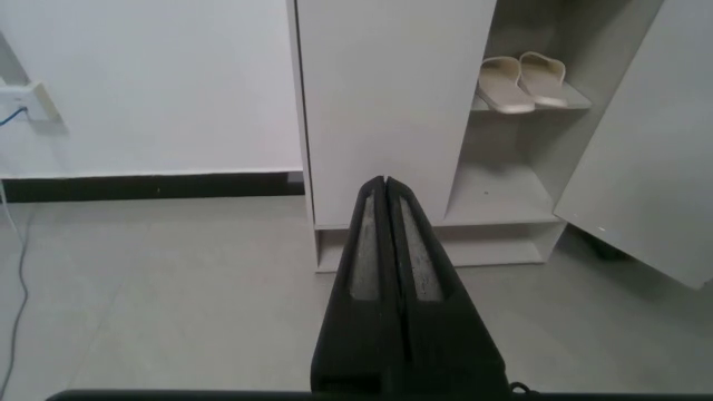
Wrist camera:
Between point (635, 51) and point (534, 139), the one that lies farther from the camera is point (534, 139).
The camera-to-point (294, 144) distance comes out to 867 mm.
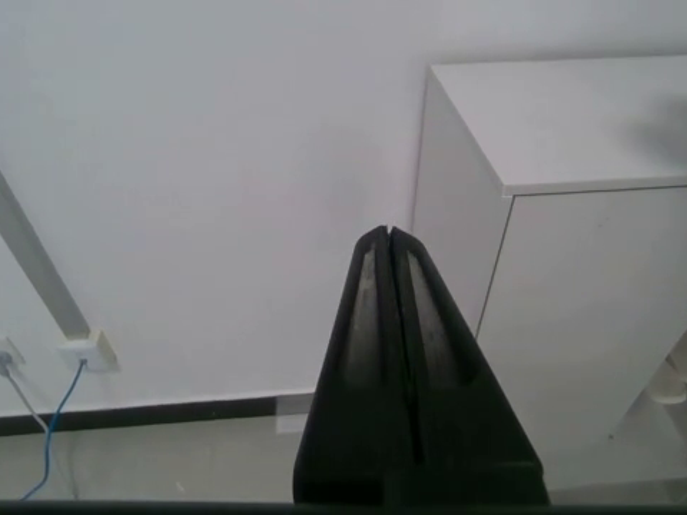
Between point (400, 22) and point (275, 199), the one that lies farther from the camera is point (275, 199).
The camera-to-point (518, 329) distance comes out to 462 mm.
